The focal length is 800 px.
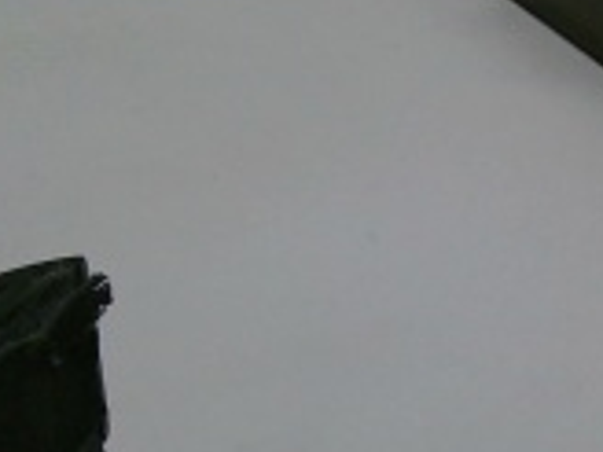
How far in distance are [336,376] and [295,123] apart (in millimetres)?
121

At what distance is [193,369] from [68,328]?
0.116 m

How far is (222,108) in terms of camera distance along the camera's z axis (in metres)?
0.297

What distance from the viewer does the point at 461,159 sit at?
0.282m

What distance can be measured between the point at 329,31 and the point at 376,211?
0.132m

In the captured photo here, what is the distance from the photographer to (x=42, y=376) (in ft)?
0.266

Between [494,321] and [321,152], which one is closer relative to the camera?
[494,321]

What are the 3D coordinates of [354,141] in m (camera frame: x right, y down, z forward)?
(0.020, -0.030, 0.286)

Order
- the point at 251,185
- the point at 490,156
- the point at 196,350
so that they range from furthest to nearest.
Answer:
the point at 490,156
the point at 251,185
the point at 196,350

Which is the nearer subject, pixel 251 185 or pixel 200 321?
pixel 200 321

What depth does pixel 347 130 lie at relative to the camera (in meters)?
0.292

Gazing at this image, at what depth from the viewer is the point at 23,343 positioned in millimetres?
79

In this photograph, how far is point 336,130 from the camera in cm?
29.2

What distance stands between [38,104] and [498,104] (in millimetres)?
168

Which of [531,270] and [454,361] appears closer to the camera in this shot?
[454,361]

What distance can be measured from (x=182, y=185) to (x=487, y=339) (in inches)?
4.21

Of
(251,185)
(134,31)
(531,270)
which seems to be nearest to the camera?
(531,270)

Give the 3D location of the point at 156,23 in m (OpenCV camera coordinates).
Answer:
(-0.057, -0.082, 0.345)

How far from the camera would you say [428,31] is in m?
0.369

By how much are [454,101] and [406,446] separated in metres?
0.172

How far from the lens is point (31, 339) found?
8.0 cm

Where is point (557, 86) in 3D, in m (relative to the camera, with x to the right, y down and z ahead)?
(0.110, -0.061, 0.336)

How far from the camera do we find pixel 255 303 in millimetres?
218
